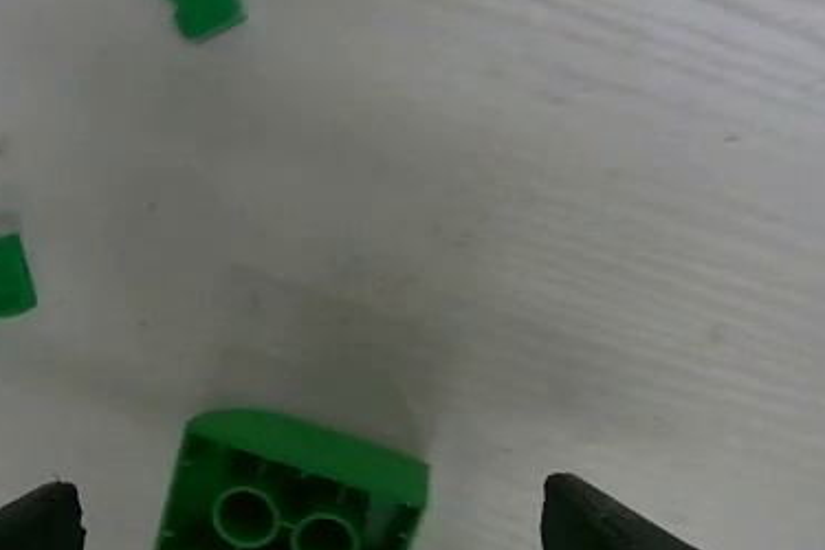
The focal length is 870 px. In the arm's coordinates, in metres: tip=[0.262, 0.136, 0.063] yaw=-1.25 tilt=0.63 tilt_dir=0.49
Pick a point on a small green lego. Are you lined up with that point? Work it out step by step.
Small green lego: pixel (289, 511)
Going straight down, the gripper lands at: (324, 465)
Offset right in the picture ≈ -0.006 m
Offset up in the picture ≈ -0.009 m
Picture right, in the arm's axes = (cos(yaw), sin(yaw)) = (cos(-1.25), sin(-1.25)) = (0.315, -0.949)
Picture up, in the arm's axes = (-sin(yaw), cos(yaw)) = (0.949, 0.315)
Move = offset right · picture right + offset up · picture up = -0.006 · (0.315, -0.949) + (-0.009) · (0.949, 0.315) = (-0.010, 0.003) m
Goal = tip + move = (0.262, 0.136) + (-0.010, 0.003) = (0.252, 0.139) m
Length of the move = √((-0.010)² + 0.003²) = 0.010 m
Lined up (within 0.02 m)? 0.010 < 0.02, so yes
